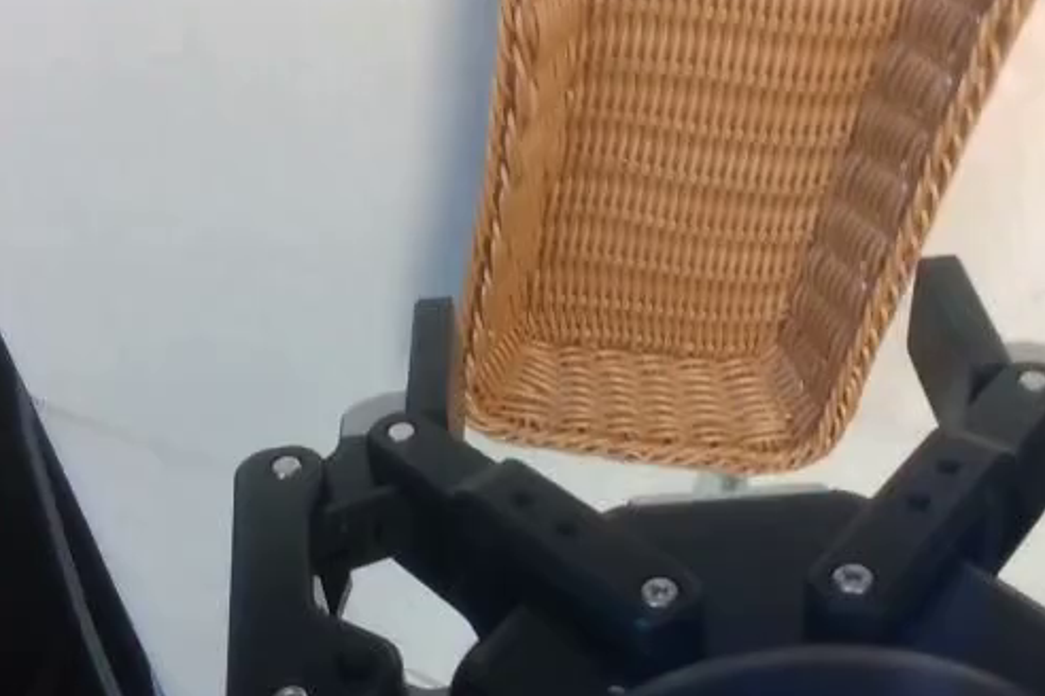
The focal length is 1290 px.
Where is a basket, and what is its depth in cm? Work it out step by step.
Position in the image: (727, 134)
Edges: (486, 168), (932, 218)
Size in pixels = √((932 − 486)² + (218 − 168)²) = 449 px
True size ≈ 18.5 cm
Depth = focal length × true size / size in pixels = 1290 × 18.5 / 449 = 53.2 cm
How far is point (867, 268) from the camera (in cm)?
57.3
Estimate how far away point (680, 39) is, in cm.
53.6
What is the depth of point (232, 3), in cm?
54.5
